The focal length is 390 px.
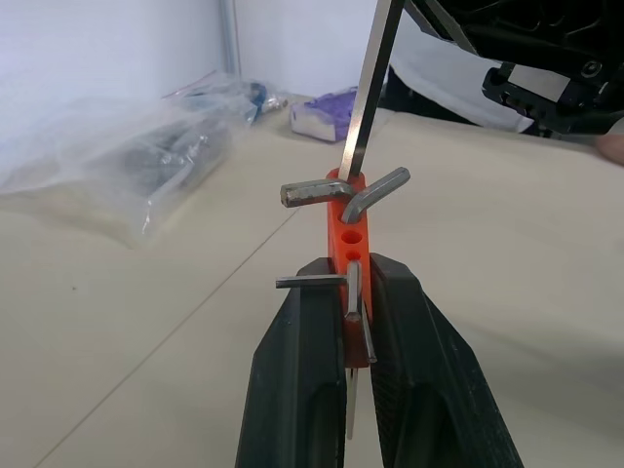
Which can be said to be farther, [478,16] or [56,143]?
[56,143]

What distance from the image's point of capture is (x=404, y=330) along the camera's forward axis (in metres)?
0.066

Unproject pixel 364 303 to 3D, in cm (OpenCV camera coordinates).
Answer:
(1.0, 1.3, 7.6)

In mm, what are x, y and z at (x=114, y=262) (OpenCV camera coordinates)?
(-194, 24, 374)

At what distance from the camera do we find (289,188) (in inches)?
3.17

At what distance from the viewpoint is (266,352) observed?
0.065 m

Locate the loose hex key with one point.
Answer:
[368, 94]

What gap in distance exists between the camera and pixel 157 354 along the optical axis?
0.289 meters

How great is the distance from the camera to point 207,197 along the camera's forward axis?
0.470 metres

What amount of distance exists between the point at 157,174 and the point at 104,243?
3.82 inches

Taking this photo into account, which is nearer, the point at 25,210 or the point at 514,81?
the point at 514,81

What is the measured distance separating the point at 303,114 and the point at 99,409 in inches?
19.12

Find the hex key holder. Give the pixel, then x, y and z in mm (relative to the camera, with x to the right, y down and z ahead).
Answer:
(346, 229), at (7, -2, 84)

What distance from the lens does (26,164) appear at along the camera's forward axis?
446 millimetres

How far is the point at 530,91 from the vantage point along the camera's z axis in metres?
0.128

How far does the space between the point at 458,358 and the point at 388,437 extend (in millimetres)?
19

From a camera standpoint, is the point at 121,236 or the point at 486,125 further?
the point at 486,125

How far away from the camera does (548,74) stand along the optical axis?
121 millimetres

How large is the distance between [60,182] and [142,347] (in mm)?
223
